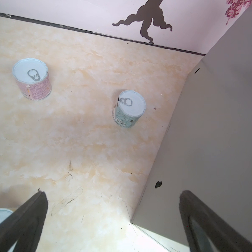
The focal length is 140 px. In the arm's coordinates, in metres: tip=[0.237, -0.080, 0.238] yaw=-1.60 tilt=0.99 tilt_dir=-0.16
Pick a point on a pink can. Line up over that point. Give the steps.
Pink can: pixel (32, 79)
Going straight down, the gripper lands at: (88, 204)
Error right in the picture ≈ -0.147 m
Error up in the picture ≈ 0.233 m
Picture right, in the arm's axes = (cos(yaw), sin(yaw)) = (cos(-1.60), sin(-1.60)) = (-0.029, -1.000)
Picture up, in the arm's axes = (-sin(yaw), cos(yaw)) = (1.000, -0.029)
Move = error right * picture right + error up * picture up = -0.147 * (-0.029, -1.000) + 0.233 * (1.000, -0.029) = (0.237, 0.140) m
Target = tip + move = (0.237, -0.080) + (0.237, 0.140) = (0.474, 0.060) m
Distance to move = sqrt(0.237^2 + 0.140^2) = 0.275 m
Already lined up (within 0.02 m)? 0.275 >= 0.02, so no
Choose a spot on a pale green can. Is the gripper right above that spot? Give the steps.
Pale green can: pixel (130, 109)
Going straight down, the gripper lands at: (88, 204)
Error right in the picture ≈ 0.085 m
Error up in the picture ≈ 0.190 m
Picture right, in the arm's axes = (cos(yaw), sin(yaw)) = (cos(-1.60), sin(-1.60)) = (-0.029, -1.000)
Picture up, in the arm's axes = (-sin(yaw), cos(yaw)) = (1.000, -0.029)
Move = error right * picture right + error up * picture up = 0.085 * (-0.029, -1.000) + 0.190 * (1.000, -0.029) = (0.188, -0.091) m
Target = tip + move = (0.237, -0.080) + (0.188, -0.091) = (0.425, -0.171) m
Distance to move = sqrt(0.188^2 + (-0.091)^2) = 0.209 m
Lined up (within 0.02 m)? 0.209 >= 0.02, so no
